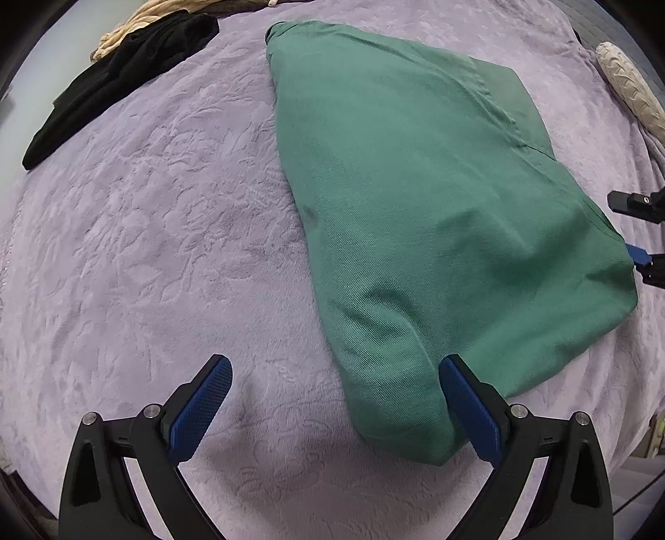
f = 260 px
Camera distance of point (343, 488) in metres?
I'd estimate 0.129 m.
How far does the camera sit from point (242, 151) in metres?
That's 0.176 m.
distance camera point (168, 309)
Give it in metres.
Approximately 0.146 m.
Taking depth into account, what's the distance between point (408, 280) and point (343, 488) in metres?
Around 0.139 m, point to point.
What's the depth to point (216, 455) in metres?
Looks like 0.127 m.
